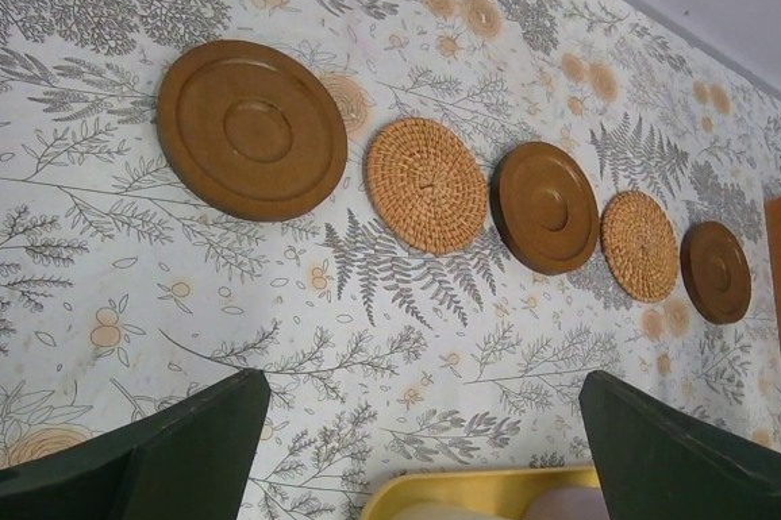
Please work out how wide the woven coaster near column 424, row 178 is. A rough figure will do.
10 cm
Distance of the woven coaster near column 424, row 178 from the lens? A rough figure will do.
37 cm
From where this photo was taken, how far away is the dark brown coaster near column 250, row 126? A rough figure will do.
31 cm
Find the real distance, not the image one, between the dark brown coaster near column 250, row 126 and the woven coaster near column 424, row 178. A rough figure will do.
12 cm
